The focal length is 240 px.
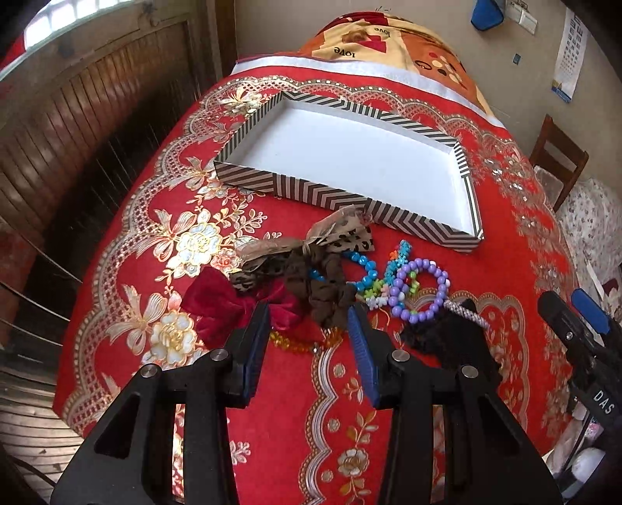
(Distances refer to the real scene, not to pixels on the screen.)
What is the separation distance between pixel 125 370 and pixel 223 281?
0.145 meters

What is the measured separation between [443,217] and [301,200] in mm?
186

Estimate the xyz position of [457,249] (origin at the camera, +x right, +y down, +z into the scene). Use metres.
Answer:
(0.179, -0.007, 0.248)

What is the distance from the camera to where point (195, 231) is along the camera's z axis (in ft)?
0.805

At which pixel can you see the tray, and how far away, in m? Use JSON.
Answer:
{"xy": [342, 198], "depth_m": 0.241}

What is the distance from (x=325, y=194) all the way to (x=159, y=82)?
528 millimetres

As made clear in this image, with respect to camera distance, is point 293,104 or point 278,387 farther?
point 293,104

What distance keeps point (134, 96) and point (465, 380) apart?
62.0 centimetres

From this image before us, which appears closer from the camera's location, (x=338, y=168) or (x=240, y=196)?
(x=240, y=196)

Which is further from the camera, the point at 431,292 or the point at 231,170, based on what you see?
the point at 231,170

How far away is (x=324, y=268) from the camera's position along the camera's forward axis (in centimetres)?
20.9

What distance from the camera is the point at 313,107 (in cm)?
36.9

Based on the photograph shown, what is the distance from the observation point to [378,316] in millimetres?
212

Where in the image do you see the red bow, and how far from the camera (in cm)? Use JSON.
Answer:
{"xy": [233, 307], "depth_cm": 18.5}

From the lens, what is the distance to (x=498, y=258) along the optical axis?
0.837ft

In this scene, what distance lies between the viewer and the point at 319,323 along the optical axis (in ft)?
0.580

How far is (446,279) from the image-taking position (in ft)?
0.745

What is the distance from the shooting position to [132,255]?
0.742 feet

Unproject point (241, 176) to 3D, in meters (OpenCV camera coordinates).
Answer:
(-0.075, -0.090, 0.257)
